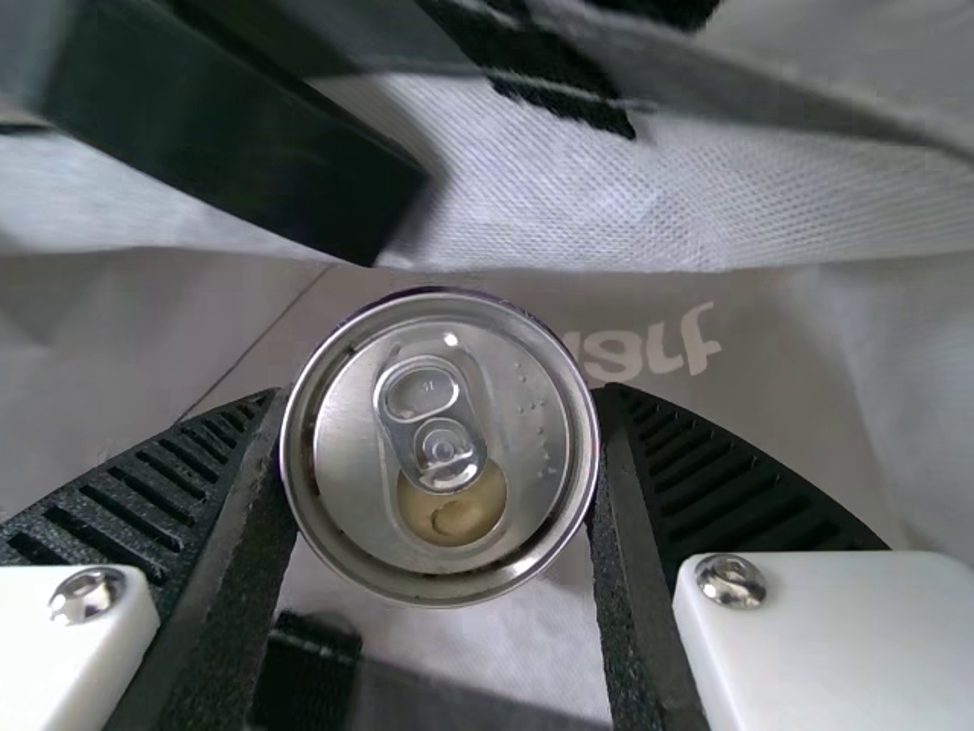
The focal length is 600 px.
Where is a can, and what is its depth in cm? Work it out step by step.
Location: (442, 427)
Edges: (297, 519), (581, 377)
Apparent size = √((581 - 297)² + (519 - 377)²) = 318 px
Actual size ≈ 5.3 cm
Distance from the camera = focal length × actual size / apparent size = 600 × 5.3 / 318 = 10.0 cm
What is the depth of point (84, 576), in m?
0.064
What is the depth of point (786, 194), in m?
0.097
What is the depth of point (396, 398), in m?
0.098
